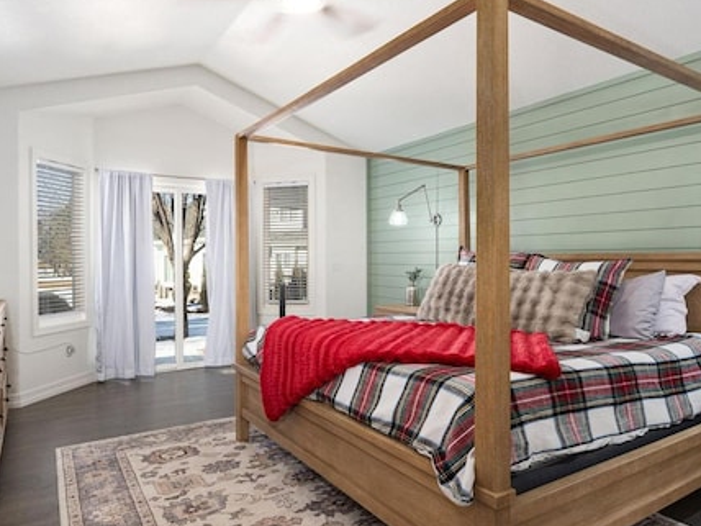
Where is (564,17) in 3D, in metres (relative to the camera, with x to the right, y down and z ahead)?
(0.69, -0.80, 1.73)

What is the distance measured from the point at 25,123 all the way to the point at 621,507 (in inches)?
193

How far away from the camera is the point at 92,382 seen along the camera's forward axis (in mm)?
4961

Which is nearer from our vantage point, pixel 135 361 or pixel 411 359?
pixel 411 359

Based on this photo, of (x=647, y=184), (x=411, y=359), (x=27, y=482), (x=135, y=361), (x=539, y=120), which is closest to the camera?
(x=411, y=359)

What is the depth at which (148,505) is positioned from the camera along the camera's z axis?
7.91ft

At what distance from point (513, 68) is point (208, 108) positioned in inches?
124

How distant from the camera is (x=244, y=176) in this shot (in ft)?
11.2

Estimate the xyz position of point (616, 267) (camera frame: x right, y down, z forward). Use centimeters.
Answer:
(155, 3, 307)

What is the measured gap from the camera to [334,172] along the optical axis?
578cm

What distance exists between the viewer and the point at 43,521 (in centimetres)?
226

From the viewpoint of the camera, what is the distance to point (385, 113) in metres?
5.02

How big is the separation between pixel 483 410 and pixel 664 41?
9.11 feet

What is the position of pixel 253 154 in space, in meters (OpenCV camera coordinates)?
(-1.12, -1.23, 5.93)

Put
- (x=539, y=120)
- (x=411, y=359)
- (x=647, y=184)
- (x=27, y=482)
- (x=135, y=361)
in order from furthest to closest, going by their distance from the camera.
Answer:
(x=135, y=361) → (x=539, y=120) → (x=647, y=184) → (x=27, y=482) → (x=411, y=359)

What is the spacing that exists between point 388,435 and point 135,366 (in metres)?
4.04

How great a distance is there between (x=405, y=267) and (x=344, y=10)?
2613mm

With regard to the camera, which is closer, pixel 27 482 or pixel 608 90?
pixel 27 482

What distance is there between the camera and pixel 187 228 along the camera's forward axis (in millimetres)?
5790

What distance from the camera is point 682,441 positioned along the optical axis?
88.3 inches

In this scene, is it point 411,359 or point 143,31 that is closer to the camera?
point 411,359

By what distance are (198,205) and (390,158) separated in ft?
8.14

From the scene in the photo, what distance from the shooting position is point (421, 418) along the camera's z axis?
187 centimetres
